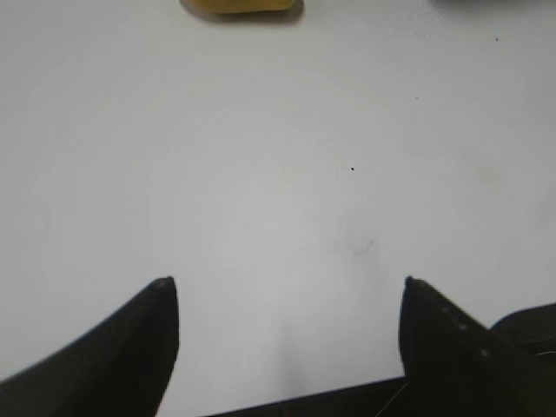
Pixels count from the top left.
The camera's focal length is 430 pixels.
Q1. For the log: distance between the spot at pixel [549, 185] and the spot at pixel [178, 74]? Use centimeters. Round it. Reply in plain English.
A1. Around 29cm.

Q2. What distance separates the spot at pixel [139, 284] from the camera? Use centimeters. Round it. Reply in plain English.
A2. It's roughly 30cm from the lens.

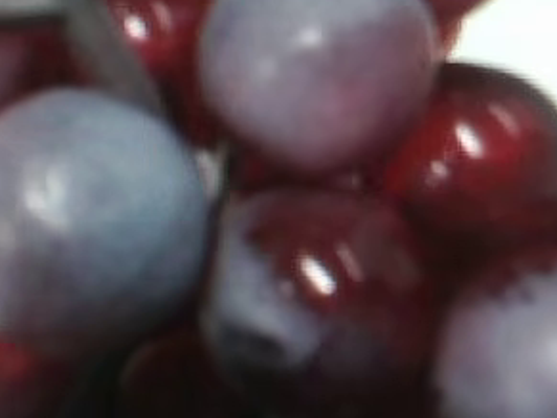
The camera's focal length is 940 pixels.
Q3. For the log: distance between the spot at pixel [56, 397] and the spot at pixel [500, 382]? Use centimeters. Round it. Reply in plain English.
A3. Around 4cm.

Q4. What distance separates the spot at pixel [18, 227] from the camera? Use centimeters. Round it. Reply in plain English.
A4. It's roughly 7cm from the lens.

